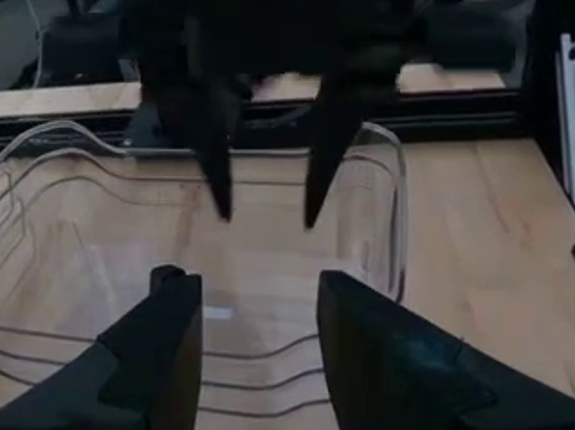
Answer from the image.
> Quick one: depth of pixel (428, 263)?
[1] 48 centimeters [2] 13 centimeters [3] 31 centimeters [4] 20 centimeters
1
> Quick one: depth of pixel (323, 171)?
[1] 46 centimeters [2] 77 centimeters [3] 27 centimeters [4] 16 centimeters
3
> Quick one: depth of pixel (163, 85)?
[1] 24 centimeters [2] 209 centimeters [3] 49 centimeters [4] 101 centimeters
1
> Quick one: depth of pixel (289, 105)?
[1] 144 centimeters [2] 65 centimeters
2
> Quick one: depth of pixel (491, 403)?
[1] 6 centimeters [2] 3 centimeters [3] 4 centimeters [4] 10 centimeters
1
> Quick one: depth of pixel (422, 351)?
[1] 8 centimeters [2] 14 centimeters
1
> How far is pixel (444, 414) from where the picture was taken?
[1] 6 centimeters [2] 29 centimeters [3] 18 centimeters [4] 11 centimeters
1
